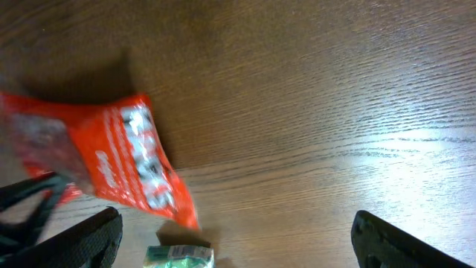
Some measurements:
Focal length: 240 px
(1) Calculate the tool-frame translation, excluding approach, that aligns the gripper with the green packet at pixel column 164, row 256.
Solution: The gripper should go 7.6 centimeters left and 15.4 centimeters down.
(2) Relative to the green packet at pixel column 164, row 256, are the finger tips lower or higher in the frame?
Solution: The finger tips are higher in the frame.
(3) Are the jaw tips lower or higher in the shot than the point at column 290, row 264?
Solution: In the shot, the jaw tips appear higher than the point at column 290, row 264.
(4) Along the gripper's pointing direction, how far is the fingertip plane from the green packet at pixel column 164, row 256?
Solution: Estimated 10.5 centimeters.
